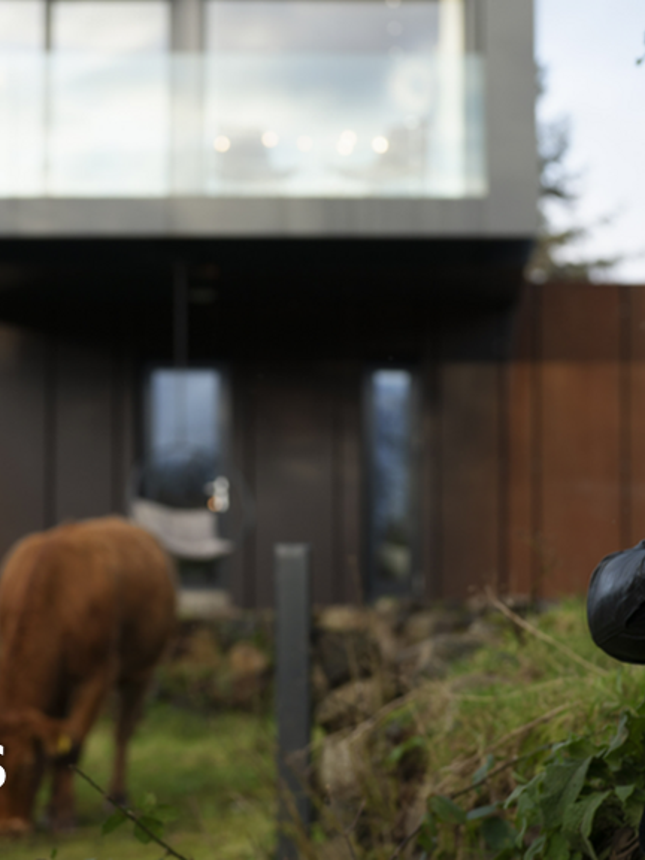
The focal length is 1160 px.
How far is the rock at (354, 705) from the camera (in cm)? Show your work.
Opposite edges: (316, 722), (383, 688)
Physical span ~ 31.9 cm
Span in pixels = sqrt((383 - 316)**2 + (722 - 688)**2) = 75 px
Distance = focal length * physical span / span in pixels = 1160 * 31.9 / 75 = 493.4 cm
